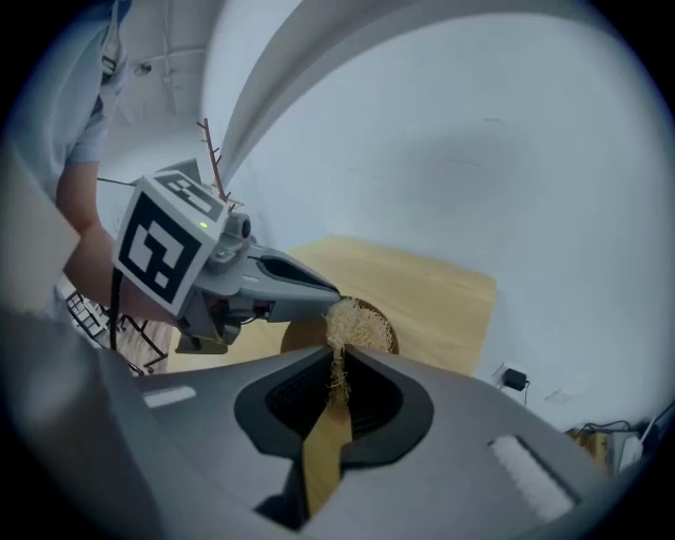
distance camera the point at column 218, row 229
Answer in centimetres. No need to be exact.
8 centimetres.

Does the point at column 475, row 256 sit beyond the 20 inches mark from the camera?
No.

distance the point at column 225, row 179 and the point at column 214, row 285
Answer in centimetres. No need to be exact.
285 centimetres.

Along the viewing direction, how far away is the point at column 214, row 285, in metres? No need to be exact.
0.09 metres.

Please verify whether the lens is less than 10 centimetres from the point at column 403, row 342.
No.

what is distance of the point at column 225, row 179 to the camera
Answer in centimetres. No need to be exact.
197 centimetres.

